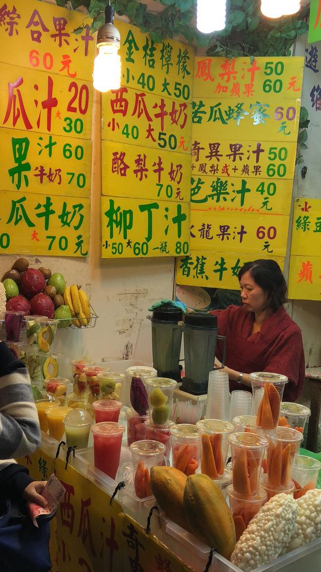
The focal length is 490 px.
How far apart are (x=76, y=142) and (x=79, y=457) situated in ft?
6.81

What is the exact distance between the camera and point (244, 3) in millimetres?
3488

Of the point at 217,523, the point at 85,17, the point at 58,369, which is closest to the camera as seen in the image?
the point at 217,523

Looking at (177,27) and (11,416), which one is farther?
(177,27)

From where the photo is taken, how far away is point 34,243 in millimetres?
3057

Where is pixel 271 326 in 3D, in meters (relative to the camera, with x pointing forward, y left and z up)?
(3.00, -0.67, -0.25)

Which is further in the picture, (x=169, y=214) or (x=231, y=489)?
(x=169, y=214)

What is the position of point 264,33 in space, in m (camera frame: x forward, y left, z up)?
(3.60, -0.76, 1.85)

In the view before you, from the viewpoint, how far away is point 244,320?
3.18m

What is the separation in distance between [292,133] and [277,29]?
777 millimetres

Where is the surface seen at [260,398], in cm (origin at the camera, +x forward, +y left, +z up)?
(175, -35, -40)

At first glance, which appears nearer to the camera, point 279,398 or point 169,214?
point 279,398

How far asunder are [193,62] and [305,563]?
334 cm

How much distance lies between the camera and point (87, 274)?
11.0ft

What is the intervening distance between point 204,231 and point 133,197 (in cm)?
63

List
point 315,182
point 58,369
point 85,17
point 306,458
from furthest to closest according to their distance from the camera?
point 315,182 > point 85,17 > point 58,369 > point 306,458

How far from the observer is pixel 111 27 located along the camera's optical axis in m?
2.44

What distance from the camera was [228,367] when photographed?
3.16m

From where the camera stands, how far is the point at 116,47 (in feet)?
8.13

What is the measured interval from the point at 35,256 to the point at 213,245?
1326mm

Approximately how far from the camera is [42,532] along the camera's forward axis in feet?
4.73

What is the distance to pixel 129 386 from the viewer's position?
2.00 meters

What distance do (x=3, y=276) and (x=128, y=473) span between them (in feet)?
5.63
